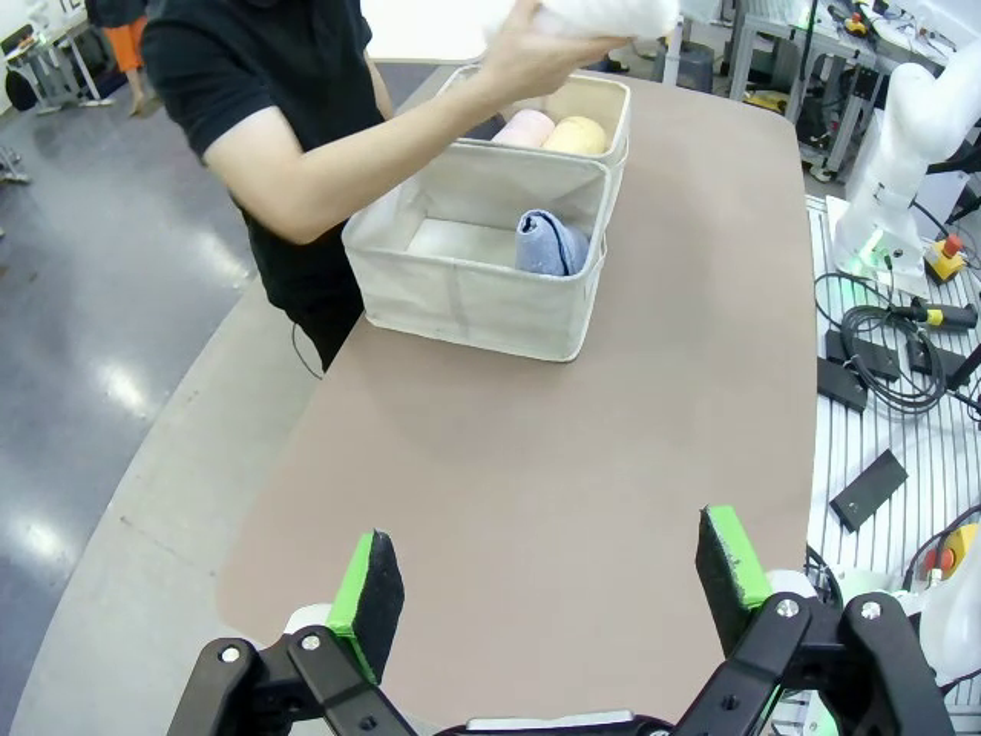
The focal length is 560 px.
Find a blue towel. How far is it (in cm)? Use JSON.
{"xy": [554, 249], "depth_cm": 55.7}
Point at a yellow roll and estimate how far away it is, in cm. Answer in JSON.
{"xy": [580, 137], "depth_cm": 79.8}
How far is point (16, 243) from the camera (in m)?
2.372
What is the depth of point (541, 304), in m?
0.585
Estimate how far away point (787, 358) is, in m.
0.649
